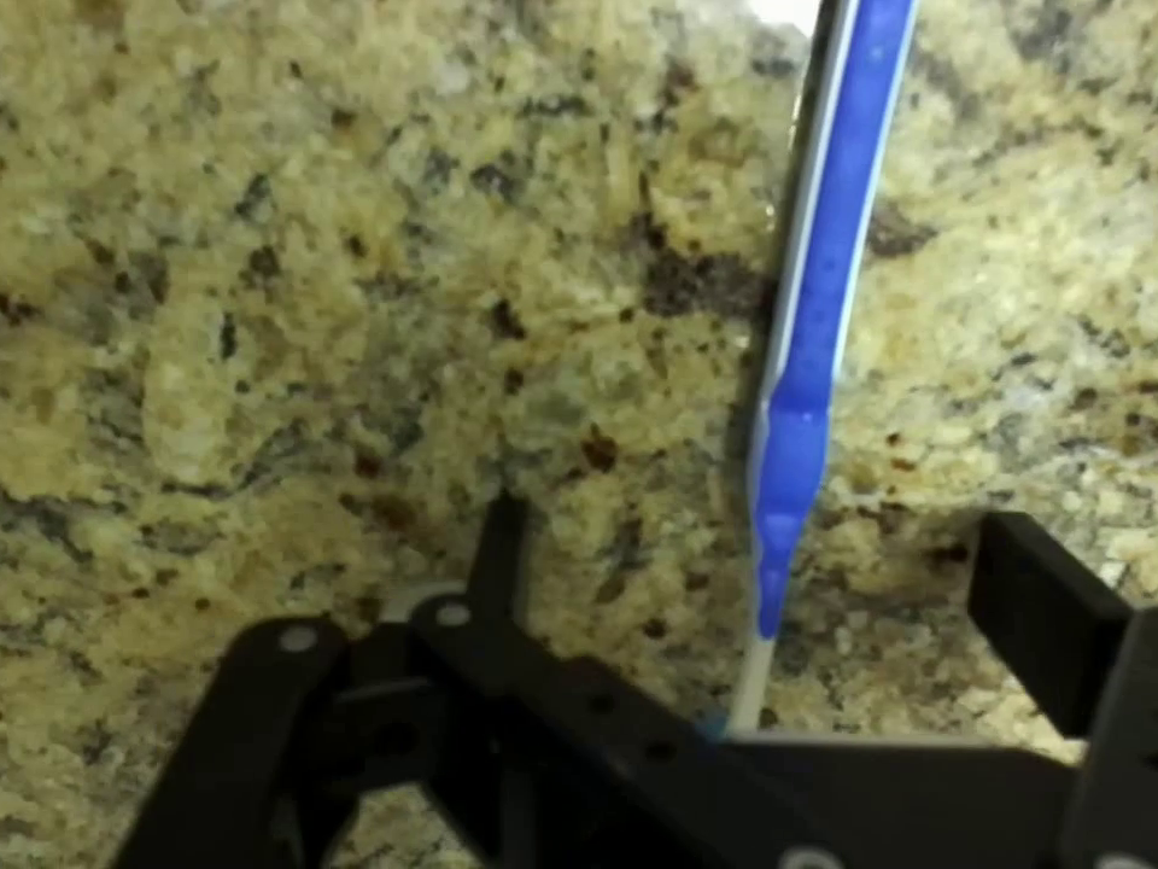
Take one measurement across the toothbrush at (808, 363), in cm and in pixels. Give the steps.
Real span ~ 1.1 cm
Edge pixels: (767, 355), (837, 369)
Apparent span = sqrt((837 - 767)**2 + (369 - 355)**2) = 71 px
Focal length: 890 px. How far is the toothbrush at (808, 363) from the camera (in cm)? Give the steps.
Distance from the camera = focal length * real span / apparent span = 890 * 1.1 / 71 = 13.8 cm
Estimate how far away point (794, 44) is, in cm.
12.8
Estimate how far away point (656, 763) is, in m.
0.083
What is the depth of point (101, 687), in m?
0.160
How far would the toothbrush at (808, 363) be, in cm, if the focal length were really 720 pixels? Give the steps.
Distance from the camera = focal length * real span / apparent span = 720 * 1.1 / 71 = 11.2 cm
